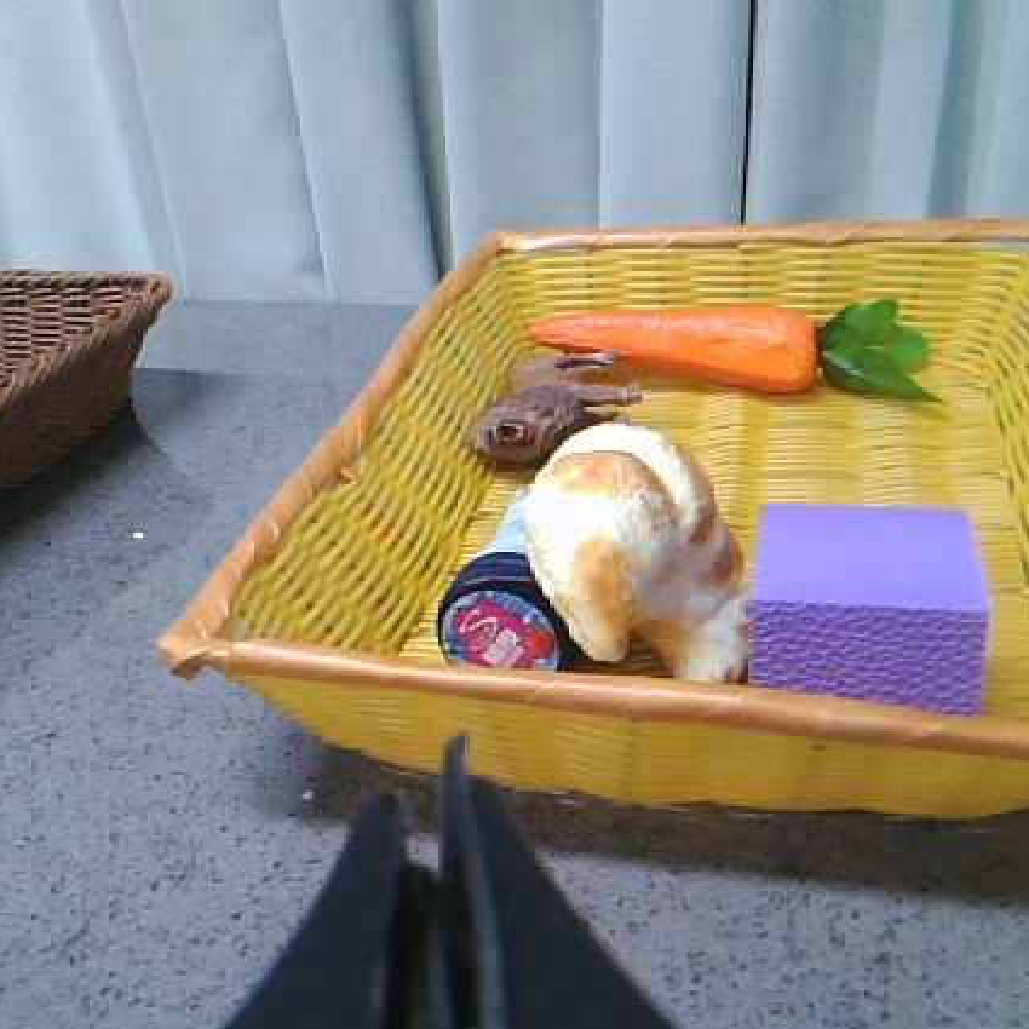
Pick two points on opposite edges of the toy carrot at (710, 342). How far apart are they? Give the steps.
Physical span ≈ 18.8 cm
Opposite edges: (531, 336), (925, 350)
Span in pixels = sqrt((925 - 531)^2 + (350 - 336)^2) = 394 px
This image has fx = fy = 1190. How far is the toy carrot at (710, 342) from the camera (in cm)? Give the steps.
Distance from the camera = focal length * physical span / span in pixels = 1190 * 18.8 / 394 = 56.8 cm
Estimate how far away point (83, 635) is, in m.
0.474
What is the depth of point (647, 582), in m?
0.352
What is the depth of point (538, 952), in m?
0.083
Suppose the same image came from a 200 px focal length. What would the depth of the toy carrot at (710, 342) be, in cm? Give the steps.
Distance from the camera = focal length * physical span / span in pixels = 200 * 18.8 / 394 = 9.5 cm
